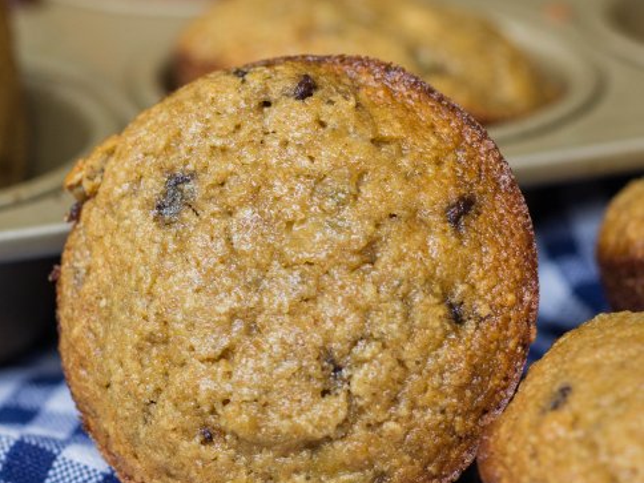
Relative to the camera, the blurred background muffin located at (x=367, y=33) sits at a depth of 33 centimeters.
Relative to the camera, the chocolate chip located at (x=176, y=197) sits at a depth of 23 centimeters.
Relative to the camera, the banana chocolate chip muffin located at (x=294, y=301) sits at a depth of 23 centimeters.
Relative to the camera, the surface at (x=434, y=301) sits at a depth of 23 centimeters.
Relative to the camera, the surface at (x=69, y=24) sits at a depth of 38 centimeters.
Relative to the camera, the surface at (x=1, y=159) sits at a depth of 31 centimeters.
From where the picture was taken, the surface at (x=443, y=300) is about 23 centimeters away.
